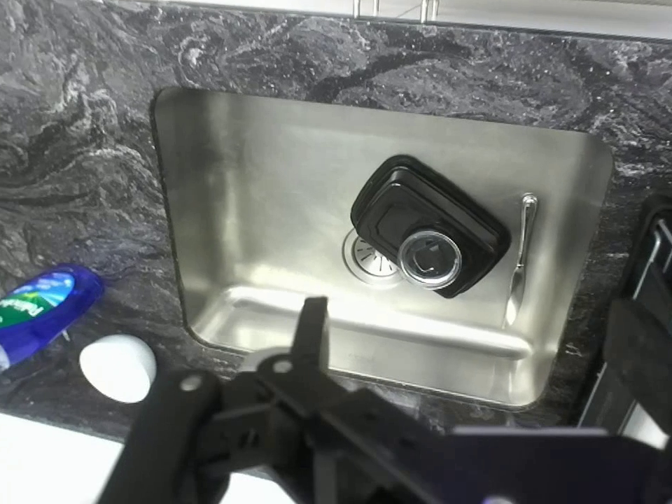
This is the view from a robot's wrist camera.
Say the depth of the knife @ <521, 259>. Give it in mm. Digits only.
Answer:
733
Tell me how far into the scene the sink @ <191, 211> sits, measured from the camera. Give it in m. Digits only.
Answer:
0.771
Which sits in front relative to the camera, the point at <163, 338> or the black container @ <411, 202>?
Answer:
black container @ <411, 202>
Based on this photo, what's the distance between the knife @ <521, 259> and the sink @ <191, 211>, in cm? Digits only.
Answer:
48.8
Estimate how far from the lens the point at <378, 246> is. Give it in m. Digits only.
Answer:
0.760
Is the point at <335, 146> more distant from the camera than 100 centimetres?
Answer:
No
